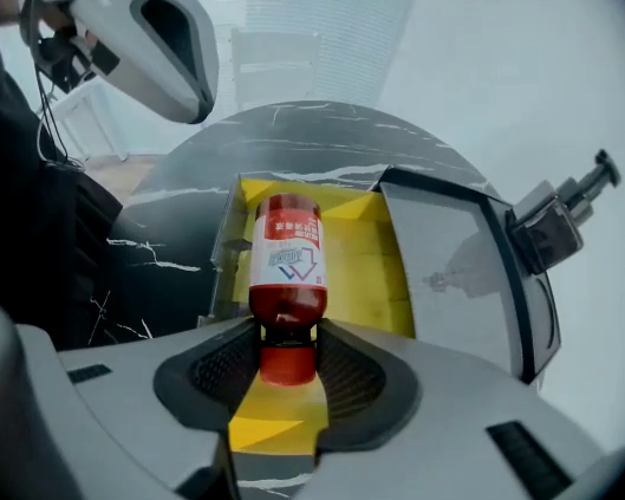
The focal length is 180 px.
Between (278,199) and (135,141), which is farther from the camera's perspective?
(135,141)

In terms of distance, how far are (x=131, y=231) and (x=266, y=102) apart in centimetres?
67.7

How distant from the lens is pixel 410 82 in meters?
0.569

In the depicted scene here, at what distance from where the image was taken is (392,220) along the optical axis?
13.6 centimetres

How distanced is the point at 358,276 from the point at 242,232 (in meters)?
0.119

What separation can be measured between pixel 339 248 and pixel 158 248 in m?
0.189

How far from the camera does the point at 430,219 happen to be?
0.481ft

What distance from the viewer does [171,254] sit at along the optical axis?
14.8 cm

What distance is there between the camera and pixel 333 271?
0.170 metres

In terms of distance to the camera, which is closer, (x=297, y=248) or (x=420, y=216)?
(x=297, y=248)

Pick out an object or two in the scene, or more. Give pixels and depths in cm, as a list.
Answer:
- bottle (290, 254): 10.0 cm
- box (386, 273): 17.8 cm

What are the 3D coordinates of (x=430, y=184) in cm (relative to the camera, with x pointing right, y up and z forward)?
(11.8, 6.1, 15.5)

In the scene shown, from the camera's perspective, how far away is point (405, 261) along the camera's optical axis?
12.2 centimetres

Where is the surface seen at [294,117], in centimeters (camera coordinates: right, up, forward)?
(-3.0, 25.6, 29.0)

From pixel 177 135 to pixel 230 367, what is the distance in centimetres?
144.5

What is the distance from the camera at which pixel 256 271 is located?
0.101 meters

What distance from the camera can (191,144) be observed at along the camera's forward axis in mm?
216

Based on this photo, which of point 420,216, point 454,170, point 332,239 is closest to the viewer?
point 420,216
